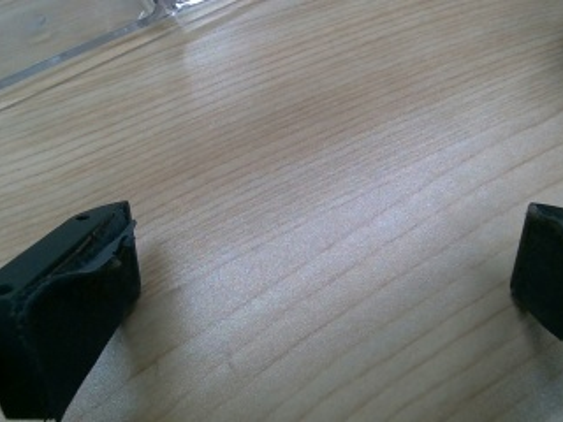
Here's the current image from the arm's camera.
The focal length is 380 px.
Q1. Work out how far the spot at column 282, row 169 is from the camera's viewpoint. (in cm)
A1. 10.9cm

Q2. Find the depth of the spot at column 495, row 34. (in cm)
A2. 13.1cm

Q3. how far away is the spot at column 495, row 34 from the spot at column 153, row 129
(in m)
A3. 0.119m

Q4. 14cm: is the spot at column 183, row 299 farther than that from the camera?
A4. No

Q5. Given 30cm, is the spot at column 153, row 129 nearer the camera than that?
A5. Yes

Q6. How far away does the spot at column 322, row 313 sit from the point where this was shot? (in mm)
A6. 92mm

